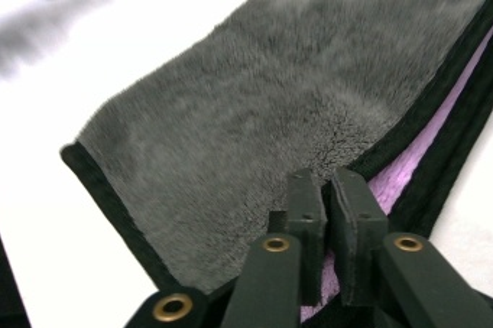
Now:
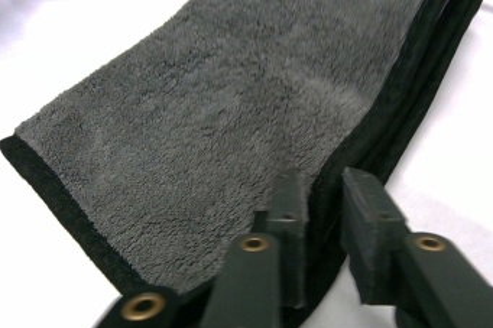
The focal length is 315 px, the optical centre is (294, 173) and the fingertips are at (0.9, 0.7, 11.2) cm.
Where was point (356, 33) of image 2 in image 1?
[395, 49]
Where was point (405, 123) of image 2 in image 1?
[463, 135]
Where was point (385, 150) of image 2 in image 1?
[445, 163]
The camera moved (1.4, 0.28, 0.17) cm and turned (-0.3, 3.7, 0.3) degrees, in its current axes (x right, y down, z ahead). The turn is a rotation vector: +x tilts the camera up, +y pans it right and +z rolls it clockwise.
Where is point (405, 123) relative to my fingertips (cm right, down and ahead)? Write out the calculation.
Same point in image 1: (463, 135)
Lens distortion: small
Without the rotation = (463, 135) rotated by (0.3, -3.7, -0.3) degrees = (438, 134)
Disparity in x = 438 - 405 = 33 px
Pixels from centre = 438 - 294 = 144 px
Depth = (focal length × move right - pixels from centre × move ahead) / disparity = (315 × 1.4 - 144 × 0.17) / 33 = (441 - 24.48) / 33 = 416.52 / 33 = 12.6 cm
Right of the camera = (x - centre x) × depth / focal length = (405 - 294) × 12.6 / 315 = 4.4 cm
Down from the camera = (y - centre y) × depth / focal length = (123 - 173) × 12.6 / 315 = -2.0 cm
From the fingertips = (right, down, depth) - fingertips = (4.4, -2.0, 12.6) - (0.9, 0.7, 11.2) = (3.5, -2.7, 1.4) cm
Would the fingertips close on that exact spot? no
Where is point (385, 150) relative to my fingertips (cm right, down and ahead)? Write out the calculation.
Same point in image 1: (445, 163)
Lens distortion: small
Without the rotation = (445, 163) rotated by (0.3, -3.7, -0.3) degrees = (421, 161)
Disparity in x = 421 - 385 = 36 px
Pixels from centre = 421 - 294 = 127 px
Depth = (focal length × move right - pixels from centre × move ahead) / disparity = (315 × 1.4 - 127 × 0.17) / 36 = (441 - 21.59) / 36 = 419.41 / 36 = 11.7 cm
Right of the camera = (x - centre x) × depth / focal length = (385 - 294) × 11.7 / 315 = 3.4 cm
Down from the camera = (y - centre y) × depth / focal length = (150 - 173) × 11.7 / 315 = -0.9 cm
From the fingertips = (right, down, depth) - fingertips = (3.4, -0.9, 11.7) - (0.9, 0.7, 11.2) = (2.5, -1.6, 0.5) cm
Would the fingertips close on that exact spot? maybe
